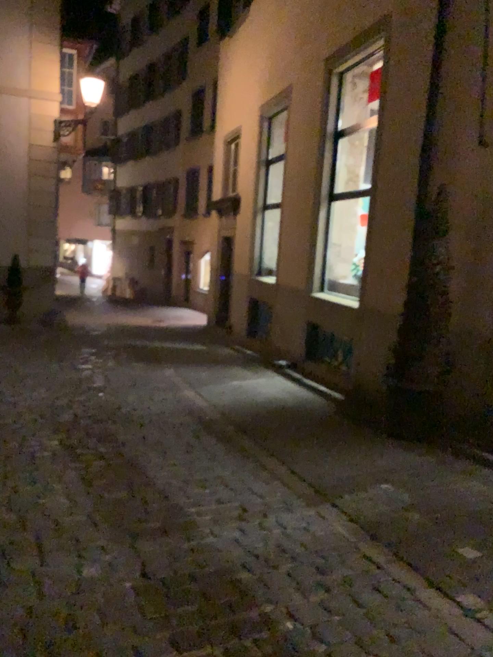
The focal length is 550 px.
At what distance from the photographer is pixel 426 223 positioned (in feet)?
15.3

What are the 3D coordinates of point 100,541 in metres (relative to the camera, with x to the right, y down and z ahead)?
(-0.72, 1.09, 2.71)

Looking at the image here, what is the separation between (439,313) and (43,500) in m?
3.42

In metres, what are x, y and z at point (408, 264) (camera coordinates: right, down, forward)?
(1.41, -0.49, 4.78)

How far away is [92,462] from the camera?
377cm

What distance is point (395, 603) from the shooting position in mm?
2420

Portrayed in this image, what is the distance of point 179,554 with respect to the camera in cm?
267

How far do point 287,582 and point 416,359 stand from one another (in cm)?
273

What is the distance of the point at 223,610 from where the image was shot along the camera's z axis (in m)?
2.25

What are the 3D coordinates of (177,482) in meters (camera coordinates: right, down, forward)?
(-0.44, 1.05, 3.58)

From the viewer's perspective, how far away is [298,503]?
3.43 metres

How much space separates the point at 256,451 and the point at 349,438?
2.89 feet

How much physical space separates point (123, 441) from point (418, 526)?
227 centimetres

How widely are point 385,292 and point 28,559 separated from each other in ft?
11.9

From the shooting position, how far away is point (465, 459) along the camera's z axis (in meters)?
4.24

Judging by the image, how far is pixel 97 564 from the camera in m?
2.50

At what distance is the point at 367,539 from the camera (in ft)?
9.82
